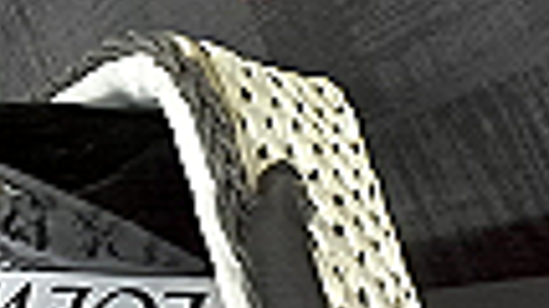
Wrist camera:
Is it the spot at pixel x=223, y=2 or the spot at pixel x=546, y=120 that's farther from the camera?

The spot at pixel x=223, y=2.

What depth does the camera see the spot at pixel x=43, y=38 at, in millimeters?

854 mm.

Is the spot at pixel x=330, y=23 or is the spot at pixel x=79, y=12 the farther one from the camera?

The spot at pixel x=79, y=12.

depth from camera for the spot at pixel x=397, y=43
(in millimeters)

566 mm.

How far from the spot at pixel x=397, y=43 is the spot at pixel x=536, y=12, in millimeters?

140 mm.

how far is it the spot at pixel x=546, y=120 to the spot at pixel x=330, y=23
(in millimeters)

269 mm.

